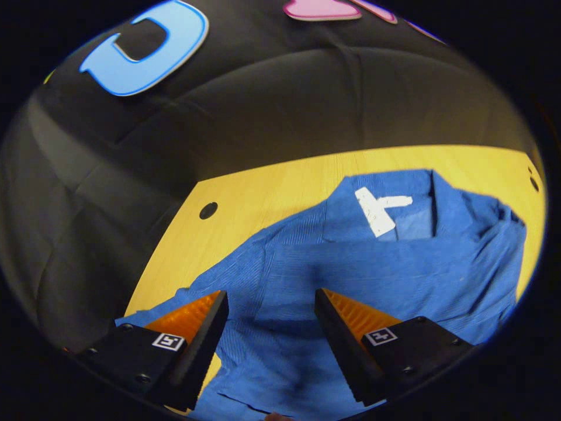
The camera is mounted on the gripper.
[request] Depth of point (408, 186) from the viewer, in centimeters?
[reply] 24 cm
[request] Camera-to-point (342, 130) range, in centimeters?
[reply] 32 cm
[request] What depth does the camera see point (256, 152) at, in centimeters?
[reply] 41 cm
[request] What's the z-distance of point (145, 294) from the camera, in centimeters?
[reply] 32 cm
